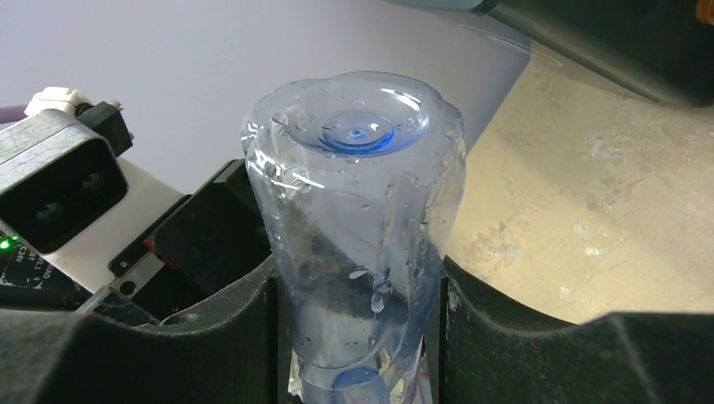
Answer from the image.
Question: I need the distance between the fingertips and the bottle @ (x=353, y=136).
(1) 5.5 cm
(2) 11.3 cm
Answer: 1

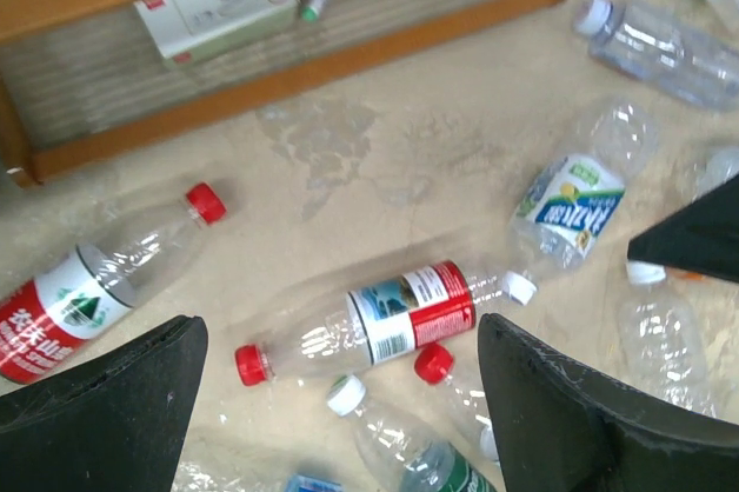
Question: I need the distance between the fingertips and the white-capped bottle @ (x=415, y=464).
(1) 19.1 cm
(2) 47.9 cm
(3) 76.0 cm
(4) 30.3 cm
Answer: 4

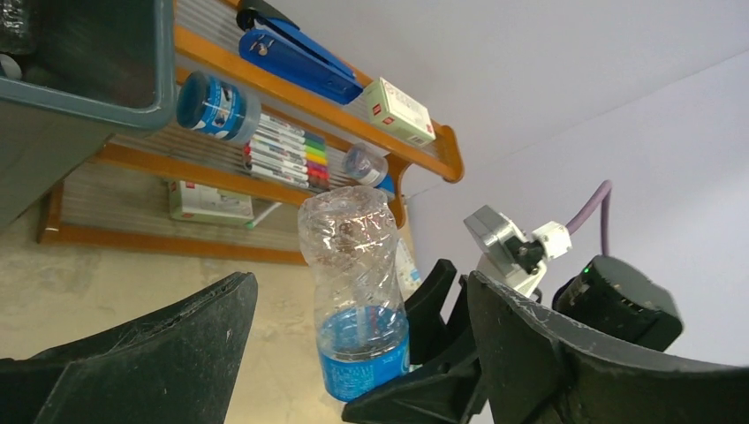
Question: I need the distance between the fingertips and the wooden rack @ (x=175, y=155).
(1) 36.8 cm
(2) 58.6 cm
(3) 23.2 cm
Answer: 1

